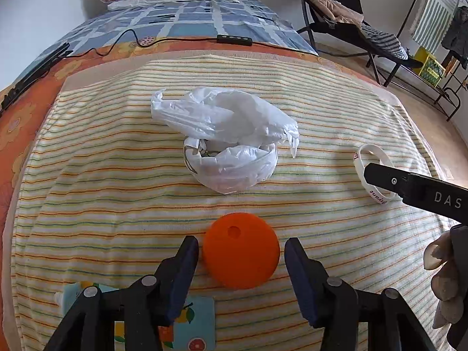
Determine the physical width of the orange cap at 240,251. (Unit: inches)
approx. 1.7 in
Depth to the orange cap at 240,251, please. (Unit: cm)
approx. 10.9 cm
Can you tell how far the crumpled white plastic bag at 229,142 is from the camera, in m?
approx. 0.122 m
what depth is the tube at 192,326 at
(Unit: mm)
approx. 102 mm
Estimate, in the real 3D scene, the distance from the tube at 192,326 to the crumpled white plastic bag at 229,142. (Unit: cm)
approx. 11.5 cm
